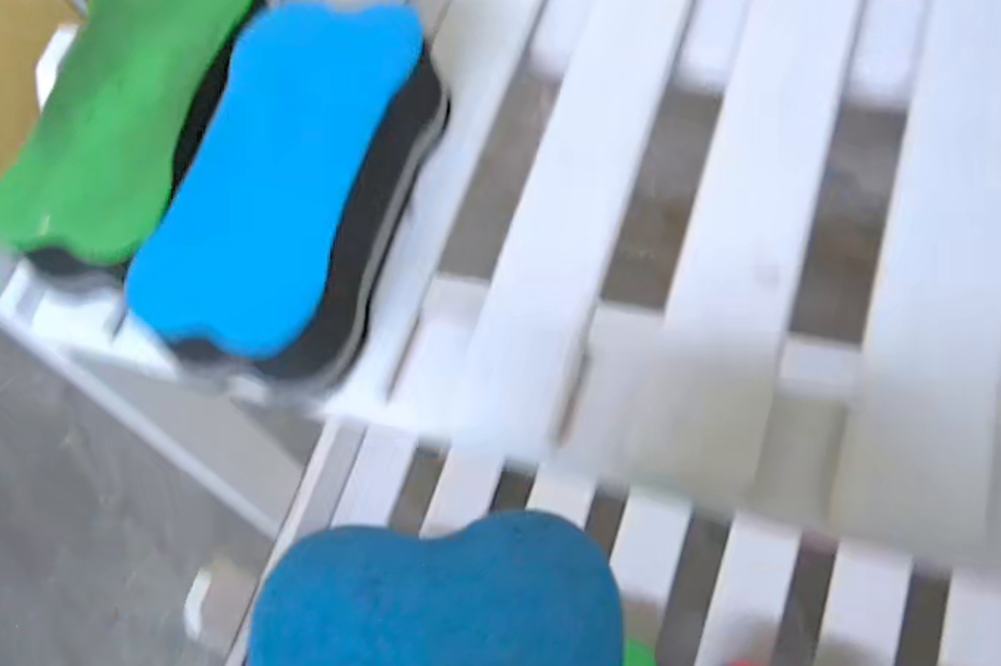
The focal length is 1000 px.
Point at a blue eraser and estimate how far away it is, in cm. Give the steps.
Location: (257, 270)
Opposite edges: (223, 359), (358, 10)
Apparent size = √((358 - 223)² + (359 - 10)²) = 374 px
True size ≈ 7.0 cm
Distance from the camera = focal length · true size / apparent size = 1000 · 7.0 / 374 = 18.7 cm
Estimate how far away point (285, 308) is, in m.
0.166
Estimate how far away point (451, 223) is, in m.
0.191
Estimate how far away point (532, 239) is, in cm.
18.3
